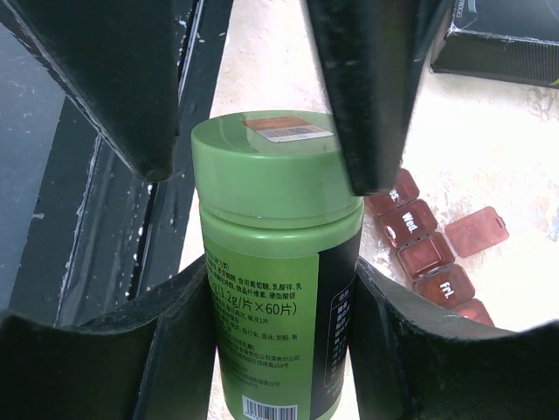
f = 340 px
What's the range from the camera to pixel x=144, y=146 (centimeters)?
10.3 cm

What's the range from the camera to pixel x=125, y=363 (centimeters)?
5.5 cm

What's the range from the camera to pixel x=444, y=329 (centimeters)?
6.9 cm

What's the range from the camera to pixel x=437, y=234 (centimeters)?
26.7 cm

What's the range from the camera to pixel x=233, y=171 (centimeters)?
7.9 cm

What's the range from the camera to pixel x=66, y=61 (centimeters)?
8.0 cm

